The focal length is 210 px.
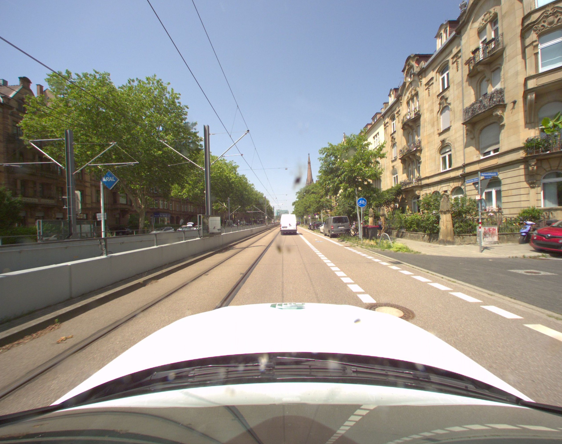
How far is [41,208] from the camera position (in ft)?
90.5

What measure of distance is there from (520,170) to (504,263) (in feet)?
32.1

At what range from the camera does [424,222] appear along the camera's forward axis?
13009 millimetres

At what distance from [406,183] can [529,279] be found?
870 inches

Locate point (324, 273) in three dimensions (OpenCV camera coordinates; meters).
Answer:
(1.32, 1.55, 6.55)

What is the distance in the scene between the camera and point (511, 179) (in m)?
13.3

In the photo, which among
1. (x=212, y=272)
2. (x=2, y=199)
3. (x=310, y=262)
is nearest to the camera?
(x=212, y=272)

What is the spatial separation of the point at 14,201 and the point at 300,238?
95.9 feet

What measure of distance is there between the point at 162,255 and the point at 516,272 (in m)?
10.9

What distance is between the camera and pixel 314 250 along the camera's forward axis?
11.9 meters

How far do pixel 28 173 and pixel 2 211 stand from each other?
9448mm

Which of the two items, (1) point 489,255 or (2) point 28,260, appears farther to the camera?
(2) point 28,260

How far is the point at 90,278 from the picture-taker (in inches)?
186

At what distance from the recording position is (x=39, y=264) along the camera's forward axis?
10.8 metres

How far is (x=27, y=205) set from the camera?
26.0 metres

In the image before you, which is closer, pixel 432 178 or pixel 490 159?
pixel 490 159

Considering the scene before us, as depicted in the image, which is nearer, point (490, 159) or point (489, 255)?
point (489, 255)

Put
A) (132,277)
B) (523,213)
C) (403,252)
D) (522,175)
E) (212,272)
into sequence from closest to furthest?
(132,277), (212,272), (403,252), (523,213), (522,175)

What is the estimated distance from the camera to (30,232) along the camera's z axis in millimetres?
22247

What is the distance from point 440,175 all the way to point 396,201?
365 inches

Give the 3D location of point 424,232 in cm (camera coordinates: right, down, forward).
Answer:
(999, 71, 1469)

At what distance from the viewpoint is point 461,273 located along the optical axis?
19.7 ft

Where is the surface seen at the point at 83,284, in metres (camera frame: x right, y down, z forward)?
(-4.09, 1.28, 4.51)
